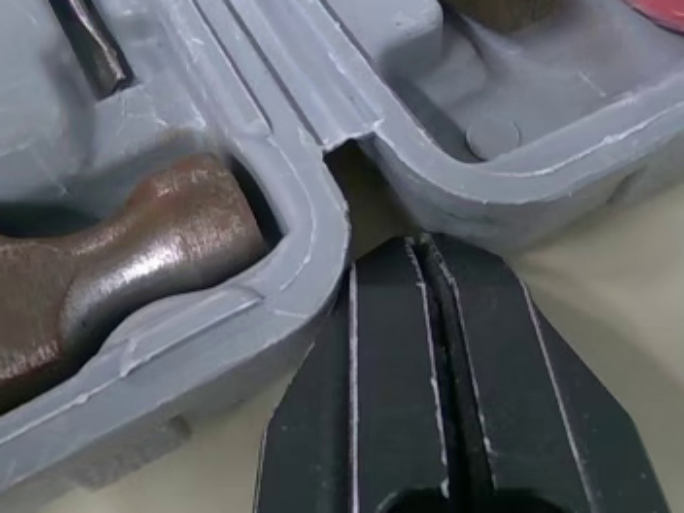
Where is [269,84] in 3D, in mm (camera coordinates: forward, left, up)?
(97, 9, 22)

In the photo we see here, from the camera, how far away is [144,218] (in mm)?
89

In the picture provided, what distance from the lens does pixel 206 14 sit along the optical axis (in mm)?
104

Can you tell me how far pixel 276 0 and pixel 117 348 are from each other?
5.3 centimetres

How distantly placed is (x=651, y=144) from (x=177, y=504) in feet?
0.23

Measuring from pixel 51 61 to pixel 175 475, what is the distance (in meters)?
0.06

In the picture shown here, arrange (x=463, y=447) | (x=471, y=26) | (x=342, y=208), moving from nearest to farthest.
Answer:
(x=463, y=447)
(x=342, y=208)
(x=471, y=26)

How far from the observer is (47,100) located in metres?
0.10

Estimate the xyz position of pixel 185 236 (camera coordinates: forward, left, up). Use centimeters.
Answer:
(8.9, 1.8, 0.3)

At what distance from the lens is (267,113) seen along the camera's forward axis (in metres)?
0.10

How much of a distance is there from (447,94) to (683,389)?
0.160 ft

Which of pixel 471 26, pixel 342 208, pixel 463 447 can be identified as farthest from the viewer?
pixel 471 26

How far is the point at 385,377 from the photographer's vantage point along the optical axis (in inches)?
2.76

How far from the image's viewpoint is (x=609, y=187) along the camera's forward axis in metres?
0.09

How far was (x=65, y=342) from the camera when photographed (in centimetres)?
8.4

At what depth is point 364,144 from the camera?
0.10 m

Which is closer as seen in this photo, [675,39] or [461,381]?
[461,381]

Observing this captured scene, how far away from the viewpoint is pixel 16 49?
0.11 metres

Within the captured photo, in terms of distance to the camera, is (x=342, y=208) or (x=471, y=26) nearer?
(x=342, y=208)

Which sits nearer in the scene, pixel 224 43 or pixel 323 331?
pixel 323 331

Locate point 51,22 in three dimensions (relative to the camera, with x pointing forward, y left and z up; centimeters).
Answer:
(10.9, 4.2, 3.4)

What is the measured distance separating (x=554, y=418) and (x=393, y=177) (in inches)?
1.58
